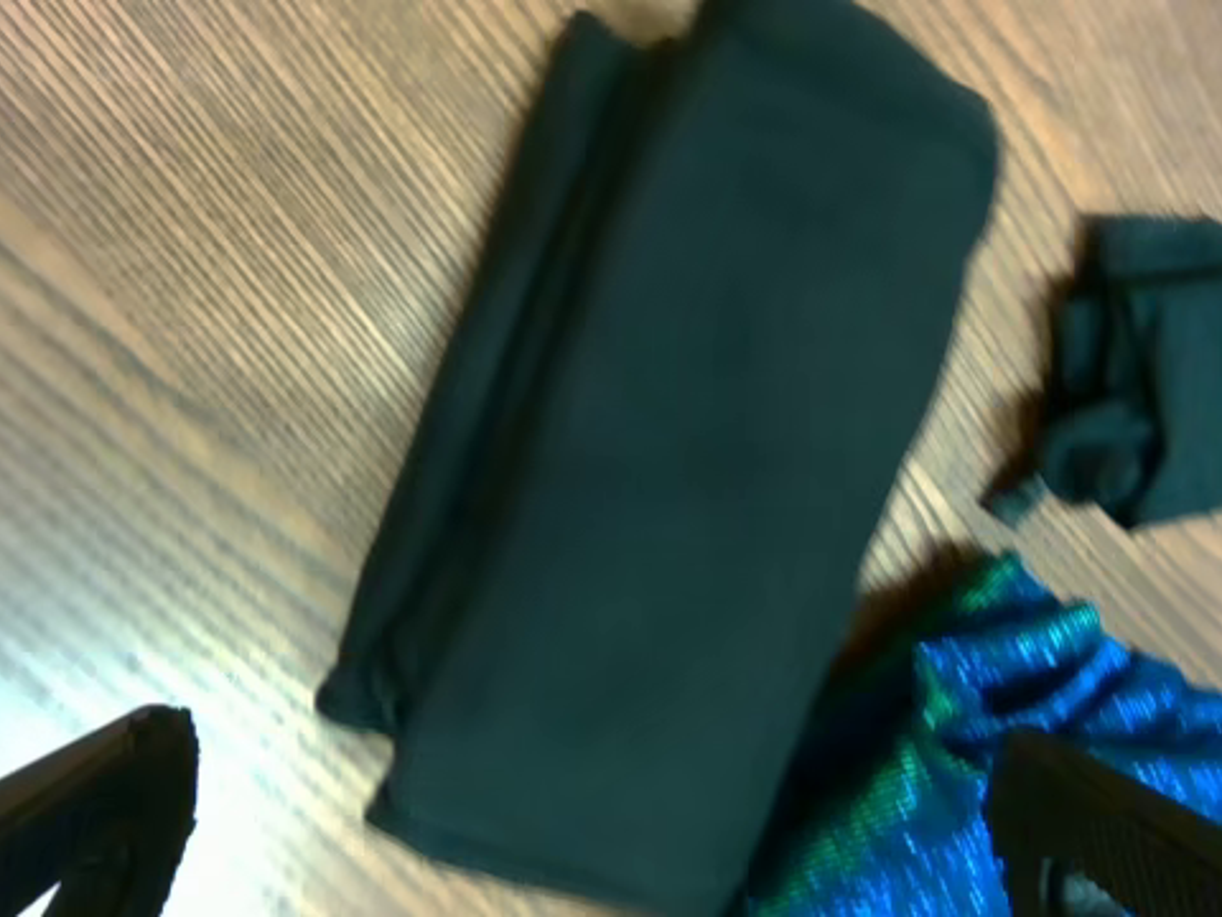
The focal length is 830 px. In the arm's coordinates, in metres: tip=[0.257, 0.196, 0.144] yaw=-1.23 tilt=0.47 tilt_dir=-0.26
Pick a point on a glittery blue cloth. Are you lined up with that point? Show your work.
Glittery blue cloth: at (1006, 661)
Spot straight below the gripper: (462, 567)
Offset right in the picture ≈ 0.160 m
Offset up in the picture ≈ -0.036 m
Picture right, in the arm's axes = (cos(yaw), sin(yaw)) = (cos(-1.23), sin(-1.23)) = (0.334, -0.942)
Picture up, in the arm's axes = (-sin(yaw), cos(yaw)) = (0.942, 0.334)
Move = offset right * picture right + offset up * picture up = 0.160 * (0.334, -0.942) + (-0.036) * (0.942, 0.334) = (0.020, -0.163) m
Target = tip + move = (0.257, 0.196) + (0.020, -0.163) = (0.277, 0.033) m
Distance to move = sqrt(0.020^2 + (-0.163)^2) = 0.164 m
Lined up (within 0.02 m)? 0.164 >= 0.02, so no
